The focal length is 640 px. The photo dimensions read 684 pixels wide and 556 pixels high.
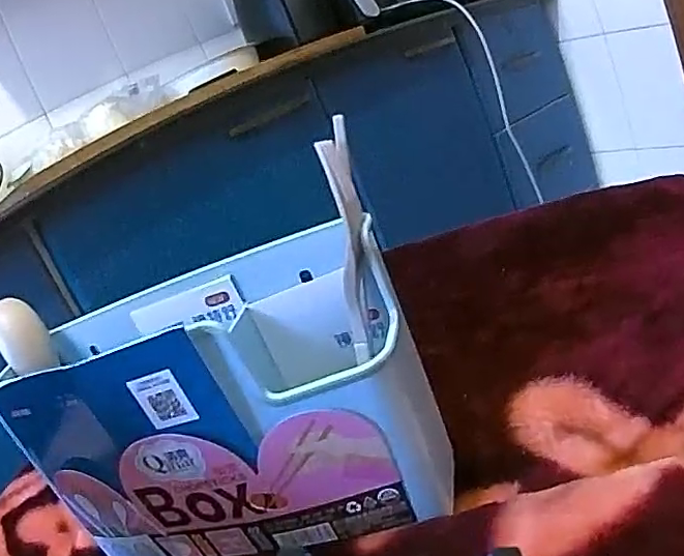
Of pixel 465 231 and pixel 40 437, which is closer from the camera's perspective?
pixel 40 437

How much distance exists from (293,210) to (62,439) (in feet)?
2.252

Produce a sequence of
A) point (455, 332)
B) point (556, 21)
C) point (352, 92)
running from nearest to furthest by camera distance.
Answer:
point (455, 332) → point (352, 92) → point (556, 21)

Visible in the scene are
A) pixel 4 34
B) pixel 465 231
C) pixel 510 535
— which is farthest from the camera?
pixel 4 34

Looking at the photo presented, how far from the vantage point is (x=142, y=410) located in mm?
225

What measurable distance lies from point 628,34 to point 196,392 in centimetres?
140.1

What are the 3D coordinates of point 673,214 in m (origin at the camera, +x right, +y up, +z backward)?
(0.223, 0.052, -0.393)

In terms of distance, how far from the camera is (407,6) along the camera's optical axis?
120.6 cm

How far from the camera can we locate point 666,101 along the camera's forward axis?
50.82 inches

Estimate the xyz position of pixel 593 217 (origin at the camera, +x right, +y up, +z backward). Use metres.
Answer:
(0.182, 0.049, -0.442)

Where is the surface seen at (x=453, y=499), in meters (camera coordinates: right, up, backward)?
(0.048, -0.095, -0.259)

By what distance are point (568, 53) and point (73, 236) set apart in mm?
1204

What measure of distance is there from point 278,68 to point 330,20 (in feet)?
1.255

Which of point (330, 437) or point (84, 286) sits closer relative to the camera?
point (330, 437)

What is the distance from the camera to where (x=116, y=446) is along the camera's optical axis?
0.235 metres

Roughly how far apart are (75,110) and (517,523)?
122.1 centimetres

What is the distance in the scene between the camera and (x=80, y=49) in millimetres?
1179

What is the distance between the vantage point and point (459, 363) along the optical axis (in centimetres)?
33.7

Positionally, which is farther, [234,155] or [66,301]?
[234,155]

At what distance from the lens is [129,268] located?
74.8 centimetres

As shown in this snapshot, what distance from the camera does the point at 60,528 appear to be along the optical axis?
0.363m

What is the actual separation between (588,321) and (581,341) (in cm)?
2.0

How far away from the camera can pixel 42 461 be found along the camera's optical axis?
0.257 metres
